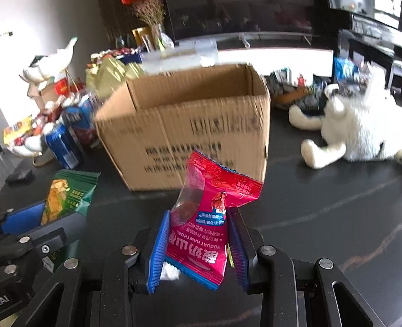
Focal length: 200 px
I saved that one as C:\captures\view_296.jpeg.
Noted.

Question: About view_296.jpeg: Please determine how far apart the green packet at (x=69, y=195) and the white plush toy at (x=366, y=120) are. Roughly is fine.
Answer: approx 420 mm

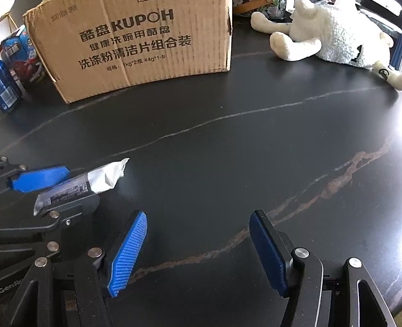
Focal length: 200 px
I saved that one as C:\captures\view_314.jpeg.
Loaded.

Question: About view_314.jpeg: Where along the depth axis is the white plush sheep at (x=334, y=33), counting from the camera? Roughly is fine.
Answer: I'd say 211 mm.

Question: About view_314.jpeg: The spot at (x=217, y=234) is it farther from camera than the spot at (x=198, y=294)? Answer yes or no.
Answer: Yes.

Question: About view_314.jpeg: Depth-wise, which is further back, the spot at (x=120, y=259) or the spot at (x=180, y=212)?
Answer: The spot at (x=180, y=212), by depth.

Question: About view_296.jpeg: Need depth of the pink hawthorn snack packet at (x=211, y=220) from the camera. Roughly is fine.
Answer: I'd say 106 mm.

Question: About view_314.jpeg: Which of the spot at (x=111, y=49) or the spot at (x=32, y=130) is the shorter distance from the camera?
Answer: Looks like the spot at (x=111, y=49).

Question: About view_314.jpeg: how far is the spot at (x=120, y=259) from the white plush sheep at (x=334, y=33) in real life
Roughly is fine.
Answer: I get 375 mm.

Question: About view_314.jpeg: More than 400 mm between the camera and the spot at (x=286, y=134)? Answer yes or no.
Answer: No.

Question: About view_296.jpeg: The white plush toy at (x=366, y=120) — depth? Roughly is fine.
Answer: 253 mm, roughly.

